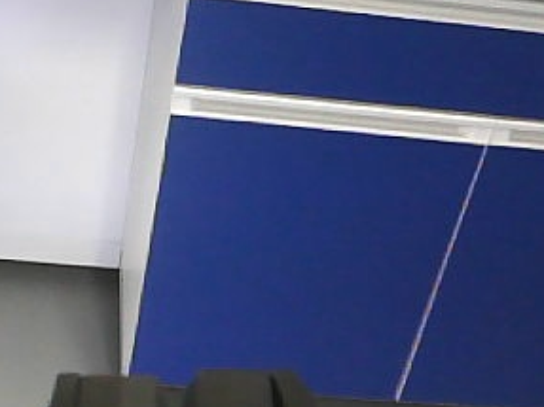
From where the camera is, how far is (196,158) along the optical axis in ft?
3.69

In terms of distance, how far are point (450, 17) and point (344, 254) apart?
330 mm

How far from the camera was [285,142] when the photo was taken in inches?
44.74

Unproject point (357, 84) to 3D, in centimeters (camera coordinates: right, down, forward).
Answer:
(9.9, -14.0, 111.4)

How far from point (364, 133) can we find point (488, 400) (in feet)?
1.62

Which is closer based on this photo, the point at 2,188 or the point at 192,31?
the point at 192,31

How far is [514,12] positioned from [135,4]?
55.0 cm

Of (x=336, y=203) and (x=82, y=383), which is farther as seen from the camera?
(x=336, y=203)

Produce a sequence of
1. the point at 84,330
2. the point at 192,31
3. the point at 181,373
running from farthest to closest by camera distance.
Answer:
the point at 84,330
the point at 181,373
the point at 192,31

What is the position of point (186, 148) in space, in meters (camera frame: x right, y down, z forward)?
(-0.102, -0.066, 1.116)

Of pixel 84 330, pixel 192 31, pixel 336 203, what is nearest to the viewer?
pixel 192 31

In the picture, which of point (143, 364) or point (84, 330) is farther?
point (84, 330)

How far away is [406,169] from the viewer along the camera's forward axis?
118.3 centimetres

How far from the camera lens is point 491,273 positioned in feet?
4.23

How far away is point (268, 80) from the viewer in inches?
43.08

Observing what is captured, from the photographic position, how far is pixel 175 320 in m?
1.24

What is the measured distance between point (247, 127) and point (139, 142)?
1.037ft

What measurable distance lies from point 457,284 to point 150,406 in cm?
121.3

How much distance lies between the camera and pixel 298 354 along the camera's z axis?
1304 mm

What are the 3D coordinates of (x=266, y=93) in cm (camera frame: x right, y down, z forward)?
(-0.7, -12.9, 110.3)

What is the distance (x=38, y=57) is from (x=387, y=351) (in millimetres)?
668

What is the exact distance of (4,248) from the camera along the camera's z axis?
1.56m

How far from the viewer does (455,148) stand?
118.1 cm
